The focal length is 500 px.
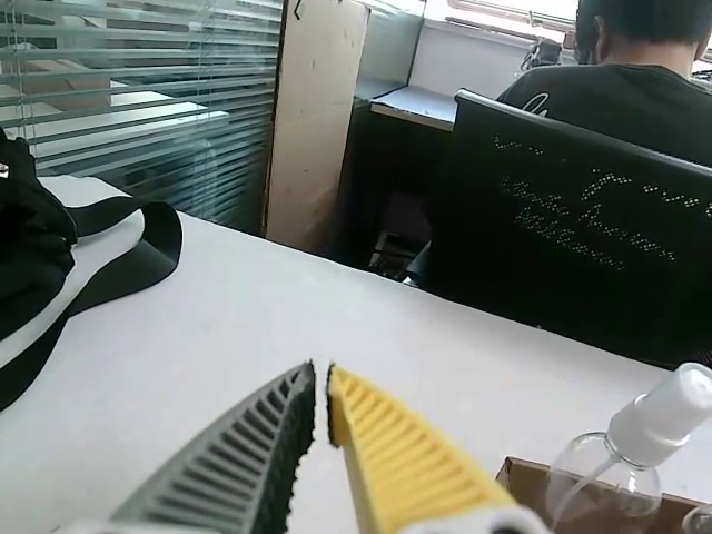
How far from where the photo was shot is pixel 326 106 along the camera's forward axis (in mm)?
1418

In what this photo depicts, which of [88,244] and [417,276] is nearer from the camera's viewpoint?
[88,244]

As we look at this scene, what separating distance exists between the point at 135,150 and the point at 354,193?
1136 mm

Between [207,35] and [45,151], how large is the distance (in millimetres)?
388

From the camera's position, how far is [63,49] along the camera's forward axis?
67.7cm

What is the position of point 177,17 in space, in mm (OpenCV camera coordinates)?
(-302, -425, 851)

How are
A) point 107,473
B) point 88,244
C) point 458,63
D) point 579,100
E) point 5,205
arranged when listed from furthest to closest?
point 458,63 > point 579,100 > point 88,244 > point 5,205 > point 107,473

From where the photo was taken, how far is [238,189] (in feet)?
3.926

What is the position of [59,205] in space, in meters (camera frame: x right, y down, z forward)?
(-0.236, -0.051, 0.400)

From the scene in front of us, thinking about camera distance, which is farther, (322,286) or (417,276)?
(417,276)

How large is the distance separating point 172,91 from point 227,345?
2.171ft

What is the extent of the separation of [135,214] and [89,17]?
33.7cm

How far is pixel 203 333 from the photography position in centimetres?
40.9

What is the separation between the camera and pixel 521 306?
0.677 meters

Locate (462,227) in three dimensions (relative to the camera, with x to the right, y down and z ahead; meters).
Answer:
(0.141, -0.055, 0.667)

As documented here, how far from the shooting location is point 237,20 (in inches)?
38.92

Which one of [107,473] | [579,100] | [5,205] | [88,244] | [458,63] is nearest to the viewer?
[107,473]

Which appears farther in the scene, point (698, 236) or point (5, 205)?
point (698, 236)

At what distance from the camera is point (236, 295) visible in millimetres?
468

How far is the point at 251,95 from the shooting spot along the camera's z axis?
1.114 m

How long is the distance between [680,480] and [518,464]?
0.193 meters

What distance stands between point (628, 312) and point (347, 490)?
457 millimetres

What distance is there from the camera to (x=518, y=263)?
2.103 ft
